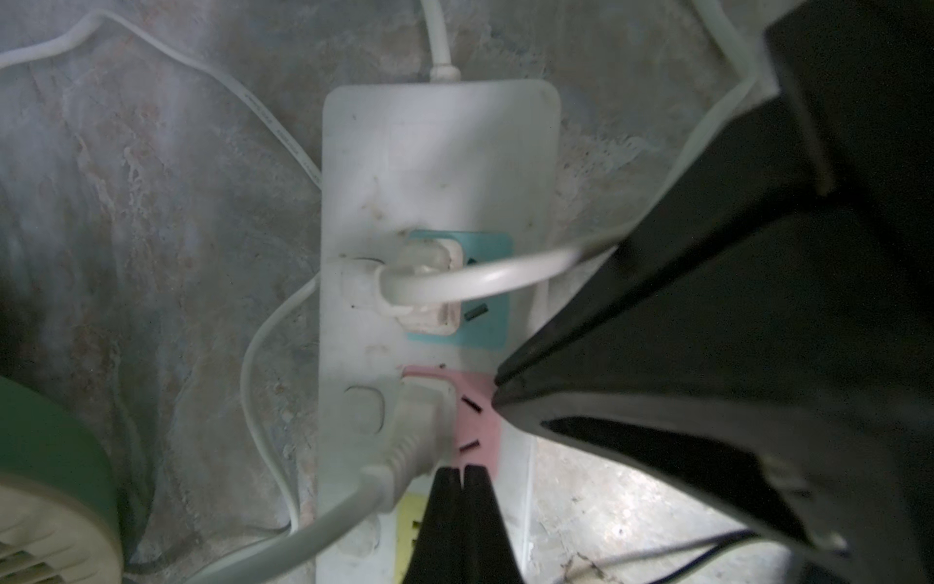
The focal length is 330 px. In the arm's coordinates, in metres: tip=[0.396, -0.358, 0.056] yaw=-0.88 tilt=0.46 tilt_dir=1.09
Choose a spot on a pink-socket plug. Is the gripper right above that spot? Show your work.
Pink-socket plug: pixel (422, 419)
Where the gripper would land: (469, 459)
Error right in the image ~ -0.012 m
Error up in the image ~ 0.017 m
Image right, in the arm's axes = (cos(yaw), sin(yaw)) = (cos(-0.88), sin(-0.88)) = (0.637, -0.771)
Image up, in the arm's axes = (-sin(yaw), cos(yaw)) = (0.771, 0.637)
Move = error right * image right + error up * image up = -0.012 * (0.637, -0.771) + 0.017 * (0.771, 0.637) = (0.005, 0.020) m
Target = tip + move = (0.396, -0.358) + (0.005, 0.020) = (0.401, -0.338) m
Length of the move = sqrt(0.005**2 + 0.020**2) = 0.021 m
Lined up (within 0.02 m)? 0.021 >= 0.02, so no
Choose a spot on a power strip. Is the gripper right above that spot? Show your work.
Power strip: pixel (440, 152)
Where the gripper would land: (469, 459)
Error right in the image ~ -0.010 m
Error up in the image ~ 0.094 m
Image right, in the arm's axes = (cos(yaw), sin(yaw)) = (cos(-0.88), sin(-0.88)) = (0.637, -0.771)
Image up, in the arm's axes = (-sin(yaw), cos(yaw)) = (0.771, 0.637)
Move = error right * image right + error up * image up = -0.010 * (0.637, -0.771) + 0.094 * (0.771, 0.637) = (0.066, 0.068) m
Target = tip + move = (0.396, -0.358) + (0.066, 0.068) = (0.462, -0.290) m
Length of the move = sqrt(0.066**2 + 0.068**2) = 0.095 m
Lined up (within 0.02 m)? 0.095 >= 0.02, so no
